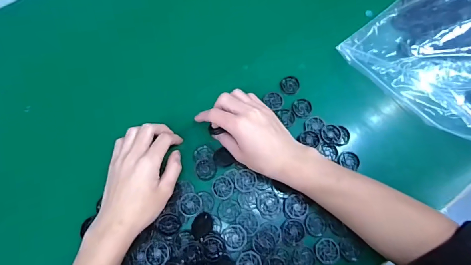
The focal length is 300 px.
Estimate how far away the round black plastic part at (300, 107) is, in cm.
47.8
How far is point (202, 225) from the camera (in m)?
0.402
